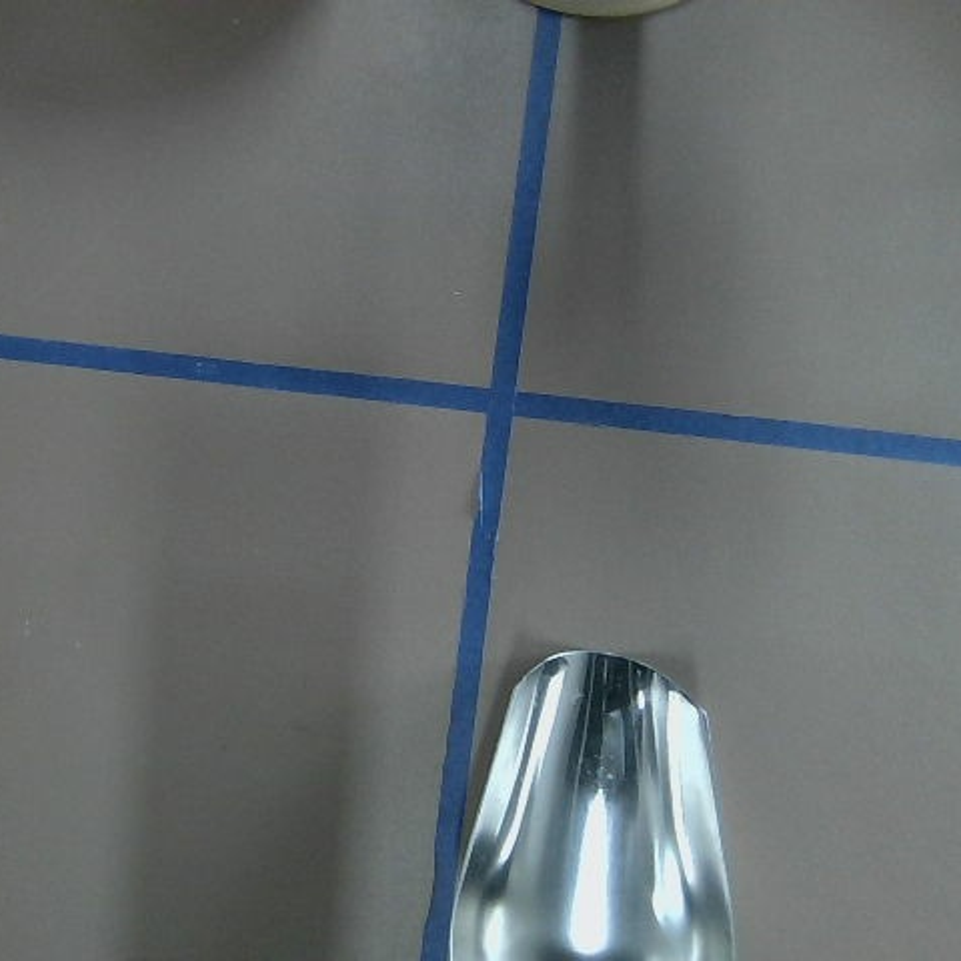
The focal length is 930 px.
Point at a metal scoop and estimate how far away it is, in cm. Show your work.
Position in the image: (595, 861)
Edge pixels: (481, 806), (715, 806)
Span in the image = 715 - 481 = 234 px
Real span ~ 8.5 cm
Depth = focal length * real span / span in the image = 930 * 8.5 / 234 = 33.8 cm
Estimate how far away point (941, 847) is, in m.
0.346
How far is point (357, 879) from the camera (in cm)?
36.4
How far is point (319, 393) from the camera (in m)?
0.373
